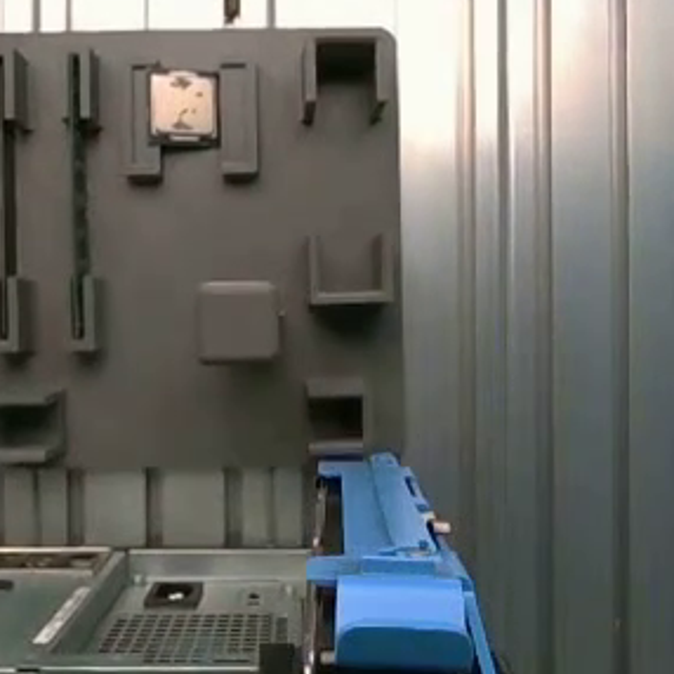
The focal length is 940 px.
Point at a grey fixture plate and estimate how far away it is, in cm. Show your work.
Position in the image: (187, 258)
Edges: (191, 32), (195, 470)
Size in pixels = √((195 - 191)² + (470 - 32)²) = 438 px
True size ≈ 21.8 cm
Distance = focal length · true size / size in pixels = 940 · 21.8 / 438 = 46.8 cm
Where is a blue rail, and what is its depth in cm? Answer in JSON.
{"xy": [404, 628], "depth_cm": 11.4}
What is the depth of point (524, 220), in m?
0.478
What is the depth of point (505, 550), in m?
0.476
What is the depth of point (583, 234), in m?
0.479
